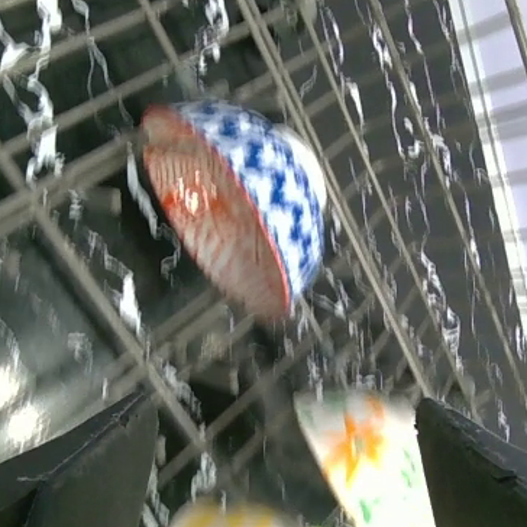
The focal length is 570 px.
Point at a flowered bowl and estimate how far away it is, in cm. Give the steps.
Position in the image: (238, 181)
Edge pixels: (199, 102), (296, 296)
Size in the image = sqrt((296 - 199)^2 + (296 - 102)^2) = 217 px
Physical size: about 9.5 cm
Depth = focal length * physical size / size in the image = 570 * 9.5 / 217 = 25.0 cm
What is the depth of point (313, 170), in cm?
26.4
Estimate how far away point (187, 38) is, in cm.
34.7
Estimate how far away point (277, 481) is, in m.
0.416
